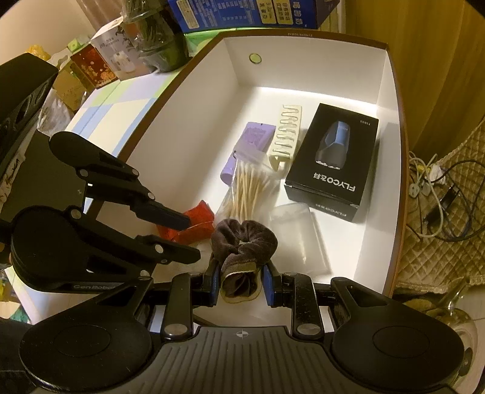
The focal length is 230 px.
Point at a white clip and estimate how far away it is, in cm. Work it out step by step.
Position in the image: (282, 148)
Endpoints: (274, 134), (297, 140)
Apparent size = √((297 - 274)² + (140 - 134)²) = 24 px
True size ≈ 2.6 cm
Depth = focal length × true size / apparent size = 230 × 2.6 / 24 = 24.9 cm
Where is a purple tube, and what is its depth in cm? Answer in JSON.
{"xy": [256, 134], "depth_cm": 29.6}
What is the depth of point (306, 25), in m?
0.247
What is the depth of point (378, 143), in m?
0.232
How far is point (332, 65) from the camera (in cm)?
25.3
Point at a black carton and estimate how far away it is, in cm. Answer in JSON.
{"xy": [327, 175], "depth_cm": 21.1}
